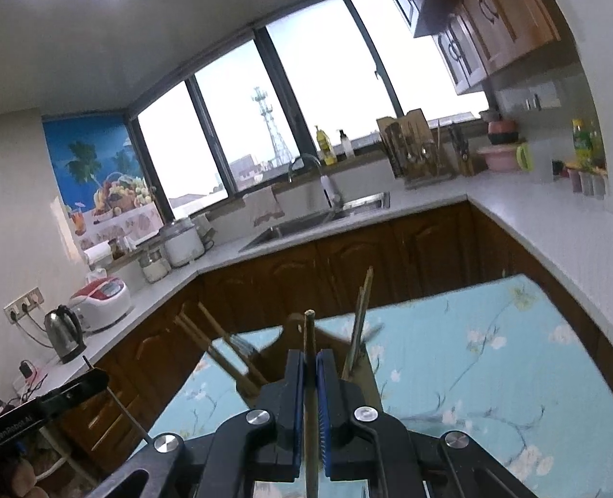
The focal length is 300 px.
Input: Quick one: how much further out is point column 446, row 121 than the kettle at column 65, row 333?
Output: 0.68 m
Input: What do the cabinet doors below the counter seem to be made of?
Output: They seem to be made of wood.
Input: Are the camera and point column 359, row 83 more than 0.74 m apart?
Output: yes
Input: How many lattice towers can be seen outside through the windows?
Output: Just one
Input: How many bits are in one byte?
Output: Eight bits
Input: How far back from the lens is point column 237, row 124?
Output: 2.03 m
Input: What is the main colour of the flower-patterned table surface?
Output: The table surface is mainly light blue.
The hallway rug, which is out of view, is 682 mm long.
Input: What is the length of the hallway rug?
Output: The hallway rug is 682 mm long.
